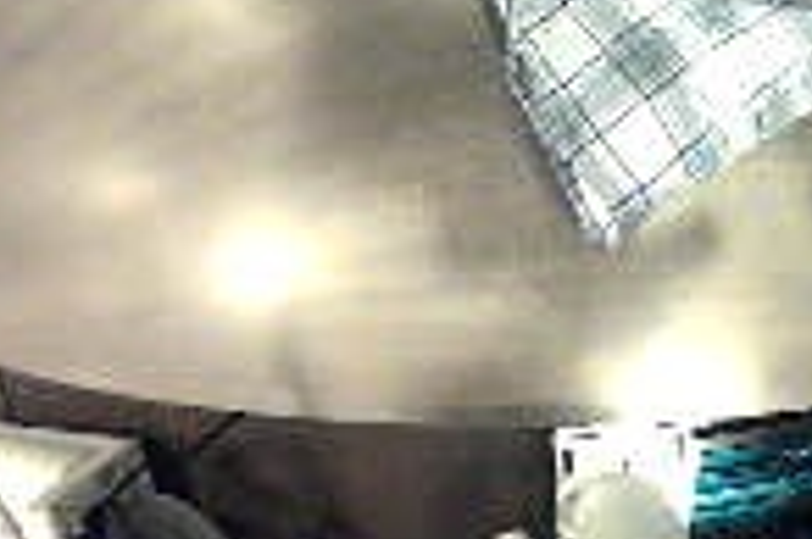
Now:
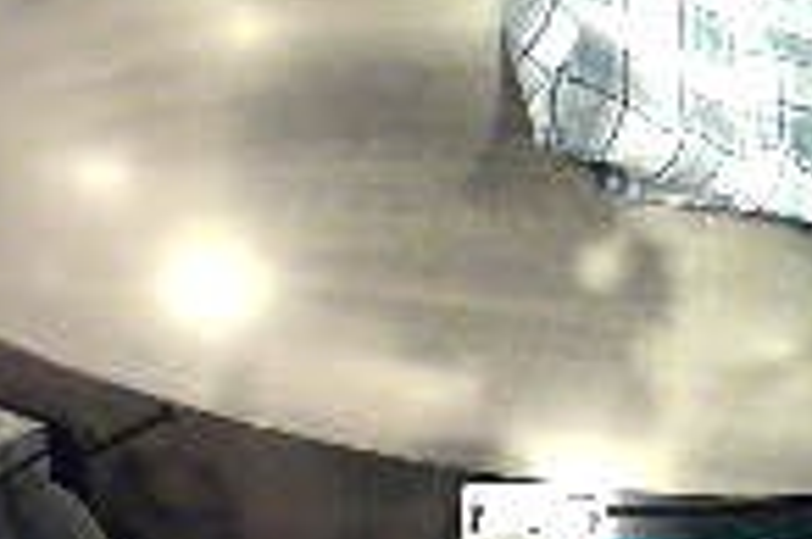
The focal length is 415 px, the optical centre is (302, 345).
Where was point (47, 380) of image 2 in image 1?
[131, 408]
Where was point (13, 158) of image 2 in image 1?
[49, 218]
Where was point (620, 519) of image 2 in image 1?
[705, 440]
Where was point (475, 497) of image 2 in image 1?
[564, 441]
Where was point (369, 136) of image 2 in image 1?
[390, 123]
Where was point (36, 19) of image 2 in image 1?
[26, 81]
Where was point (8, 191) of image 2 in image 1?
[54, 250]
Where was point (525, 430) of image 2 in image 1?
[601, 379]
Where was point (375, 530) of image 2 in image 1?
[473, 477]
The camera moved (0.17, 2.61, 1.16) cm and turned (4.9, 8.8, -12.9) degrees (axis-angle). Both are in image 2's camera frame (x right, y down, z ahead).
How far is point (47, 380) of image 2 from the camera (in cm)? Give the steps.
Same point in image 1: (131, 408)
Lens distortion: too large to triangulate
Estimated depth ~ 148.2 cm
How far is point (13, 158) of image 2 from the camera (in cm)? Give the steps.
Same point in image 1: (49, 218)
Lens distortion: too large to triangulate
Estimated depth ~ 36.2 cm
